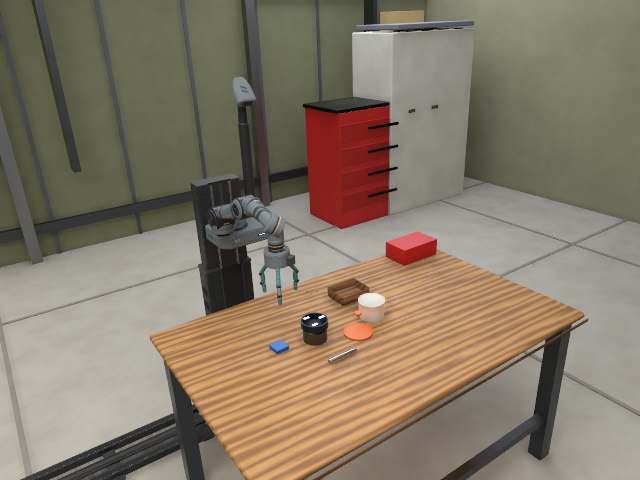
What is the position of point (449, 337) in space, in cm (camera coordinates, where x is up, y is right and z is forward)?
(-39.8, 52.9, 209.7)

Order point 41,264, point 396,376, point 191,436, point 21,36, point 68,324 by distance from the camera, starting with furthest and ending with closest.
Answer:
1. point 41,264
2. point 21,36
3. point 68,324
4. point 191,436
5. point 396,376

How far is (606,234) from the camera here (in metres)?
5.027

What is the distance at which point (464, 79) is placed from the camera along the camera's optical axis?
573.5 centimetres

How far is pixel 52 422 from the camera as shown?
2.911 metres

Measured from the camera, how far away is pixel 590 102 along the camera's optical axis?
5.343 m

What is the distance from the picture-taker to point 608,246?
477.3 cm

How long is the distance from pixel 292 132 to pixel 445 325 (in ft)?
14.636

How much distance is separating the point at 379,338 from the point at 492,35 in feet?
17.102

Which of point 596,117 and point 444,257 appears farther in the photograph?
point 596,117

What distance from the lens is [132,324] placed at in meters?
3.841

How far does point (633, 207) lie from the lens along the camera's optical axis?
5.251 metres

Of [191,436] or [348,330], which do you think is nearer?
[348,330]

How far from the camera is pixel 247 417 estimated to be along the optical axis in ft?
5.632

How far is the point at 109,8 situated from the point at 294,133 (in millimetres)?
2378

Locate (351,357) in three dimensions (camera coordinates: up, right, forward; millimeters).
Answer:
(-457, 123, 1999)

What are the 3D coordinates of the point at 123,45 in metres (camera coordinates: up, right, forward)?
(1.849, -1.868, 4.883)

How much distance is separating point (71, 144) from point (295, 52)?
269.6cm

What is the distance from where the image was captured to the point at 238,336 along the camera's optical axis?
2163 millimetres

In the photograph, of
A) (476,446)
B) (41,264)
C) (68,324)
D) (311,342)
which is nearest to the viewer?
(311,342)

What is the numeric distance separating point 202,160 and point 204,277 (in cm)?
323.4

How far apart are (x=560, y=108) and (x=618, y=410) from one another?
12.496ft
